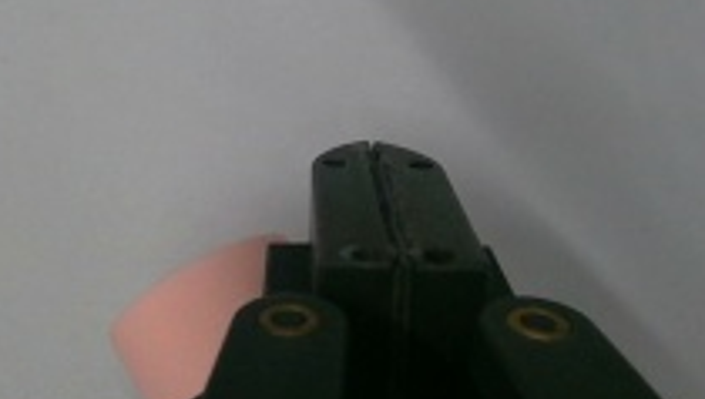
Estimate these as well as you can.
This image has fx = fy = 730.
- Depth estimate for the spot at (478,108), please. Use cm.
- 13.1 cm
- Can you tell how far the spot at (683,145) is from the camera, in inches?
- 5.0 in
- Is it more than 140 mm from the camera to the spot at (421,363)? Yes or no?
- no
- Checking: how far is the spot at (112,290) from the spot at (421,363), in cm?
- 7.1 cm
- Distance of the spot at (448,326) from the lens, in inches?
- 3.0 in
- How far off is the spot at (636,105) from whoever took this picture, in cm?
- 13.0 cm
